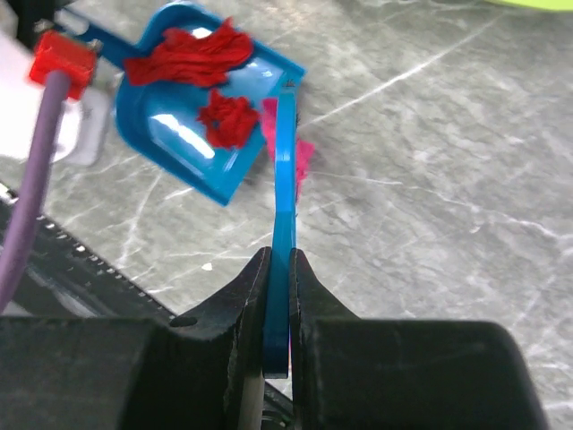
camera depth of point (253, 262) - 12 cm
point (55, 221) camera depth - 37 cm
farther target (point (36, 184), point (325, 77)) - Point (325, 77)
